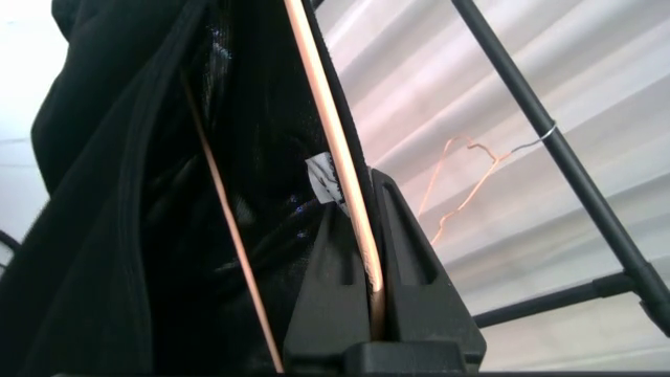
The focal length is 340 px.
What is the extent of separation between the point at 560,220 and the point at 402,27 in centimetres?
77.4

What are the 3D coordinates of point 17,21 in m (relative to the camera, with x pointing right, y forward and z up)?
(-1.063, 1.124, 0.565)

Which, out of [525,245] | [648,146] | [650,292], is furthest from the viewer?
[525,245]

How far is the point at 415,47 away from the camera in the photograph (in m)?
1.133

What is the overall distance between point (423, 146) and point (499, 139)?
0.797 feet

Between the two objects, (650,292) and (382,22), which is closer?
(650,292)

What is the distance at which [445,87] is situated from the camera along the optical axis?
107.9cm

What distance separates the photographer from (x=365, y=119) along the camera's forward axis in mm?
1291

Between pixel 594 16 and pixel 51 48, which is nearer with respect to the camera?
pixel 594 16

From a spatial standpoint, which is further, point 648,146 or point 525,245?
point 525,245

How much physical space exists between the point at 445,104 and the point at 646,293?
0.765 m

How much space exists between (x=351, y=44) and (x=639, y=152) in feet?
3.043

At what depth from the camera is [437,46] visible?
1.084 metres

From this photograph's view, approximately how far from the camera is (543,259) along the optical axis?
0.938m

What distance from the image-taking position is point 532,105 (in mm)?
519

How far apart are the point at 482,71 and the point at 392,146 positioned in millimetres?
378

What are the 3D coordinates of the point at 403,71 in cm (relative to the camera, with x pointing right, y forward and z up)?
(24.4, 117.3, 40.8)

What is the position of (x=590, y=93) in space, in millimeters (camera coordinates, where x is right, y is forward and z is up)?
(643, 834, 238)

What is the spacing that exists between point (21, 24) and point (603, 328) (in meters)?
1.996

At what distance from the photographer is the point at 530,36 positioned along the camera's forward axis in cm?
90.6

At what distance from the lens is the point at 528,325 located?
0.973m

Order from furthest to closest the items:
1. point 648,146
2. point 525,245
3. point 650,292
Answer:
1. point 525,245
2. point 648,146
3. point 650,292

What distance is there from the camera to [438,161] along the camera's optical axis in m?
1.120
